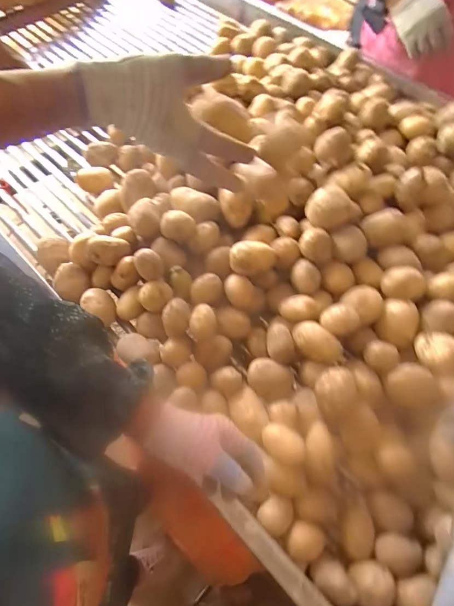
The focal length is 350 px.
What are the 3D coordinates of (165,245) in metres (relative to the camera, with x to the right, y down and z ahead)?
(-0.112, -0.096, 0.610)

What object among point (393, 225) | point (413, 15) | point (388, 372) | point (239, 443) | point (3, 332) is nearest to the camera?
point (3, 332)

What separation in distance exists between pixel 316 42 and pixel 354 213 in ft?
2.255

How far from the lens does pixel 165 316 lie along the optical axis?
1.791ft

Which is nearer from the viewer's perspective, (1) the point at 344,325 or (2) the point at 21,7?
(1) the point at 344,325

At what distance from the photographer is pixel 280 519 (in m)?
0.448

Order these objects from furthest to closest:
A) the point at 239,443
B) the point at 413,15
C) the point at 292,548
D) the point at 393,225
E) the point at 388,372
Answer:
the point at 413,15, the point at 393,225, the point at 388,372, the point at 292,548, the point at 239,443

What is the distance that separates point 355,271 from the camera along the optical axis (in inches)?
23.40

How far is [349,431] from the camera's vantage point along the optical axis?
1.605ft

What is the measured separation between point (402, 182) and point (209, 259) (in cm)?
34.6

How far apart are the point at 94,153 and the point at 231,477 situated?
2.509 feet

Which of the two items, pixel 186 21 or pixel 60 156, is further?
pixel 186 21

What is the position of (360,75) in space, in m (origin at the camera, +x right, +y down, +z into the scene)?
(0.322, -0.555, 0.926)

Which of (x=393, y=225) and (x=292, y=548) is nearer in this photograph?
(x=292, y=548)

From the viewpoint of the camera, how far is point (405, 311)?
1.813ft

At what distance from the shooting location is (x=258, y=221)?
650mm

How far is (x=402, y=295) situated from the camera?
56.0 cm

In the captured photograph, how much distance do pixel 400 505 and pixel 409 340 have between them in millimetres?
232

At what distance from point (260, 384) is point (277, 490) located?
0.146 metres

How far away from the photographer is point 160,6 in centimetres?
112.0

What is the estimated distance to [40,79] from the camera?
34.8cm

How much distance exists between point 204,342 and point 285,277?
0.199 m

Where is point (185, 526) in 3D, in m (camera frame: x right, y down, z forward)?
(-0.120, 0.615, 0.911)
